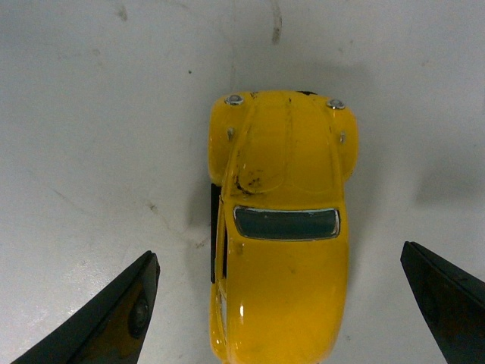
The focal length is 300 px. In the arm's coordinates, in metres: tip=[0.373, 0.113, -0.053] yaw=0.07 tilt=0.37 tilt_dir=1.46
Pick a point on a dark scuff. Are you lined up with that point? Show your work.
Dark scuff: at (247, 183)
Going straight down, the gripper lands at: (266, 253)
Gap right in the picture ~ -0.008 m
Gap up in the picture ~ 0.026 m
Picture right, in the arm's axes = (cos(yaw), sin(yaw)) = (cos(0.07), sin(0.07)) = (0.998, 0.070)
Picture up, in the arm's axes = (-sin(yaw), cos(yaw)) = (-0.070, 0.998)
Move = gap right * picture right + gap up * picture up = -0.008 * (0.998, 0.070) + 0.026 * (-0.070, 0.998) = (-0.010, 0.025) m
Goal = tip + move = (0.373, 0.113) + (-0.010, 0.025) = (0.363, 0.138) m
Length of the move = sqrt((-0.010)**2 + 0.025**2) = 0.027 m
Lined up (within 0.02 m)? 0.027 >= 0.02, so no
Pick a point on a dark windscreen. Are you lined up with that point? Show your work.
Dark windscreen: at (285, 224)
Going straight down, the gripper lands at: (266, 253)
Gap right in the picture ~ 0.002 m
Gap up in the picture ~ 0.015 m
Picture right, in the arm's axes = (cos(yaw), sin(yaw)) = (cos(0.07), sin(0.07)) = (0.998, 0.070)
Picture up, in the arm's axes = (-sin(yaw), cos(yaw)) = (-0.070, 0.998)
Move = gap right * picture right + gap up * picture up = 0.002 * (0.998, 0.070) + 0.015 * (-0.070, 0.998) = (0.001, 0.015) m
Goal = tip + move = (0.373, 0.113) + (0.001, 0.015) = (0.374, 0.128) m
Length of the move = sqrt(0.001**2 + 0.015**2) = 0.015 m
Lined up (within 0.02 m)? 0.015 < 0.02, so yes
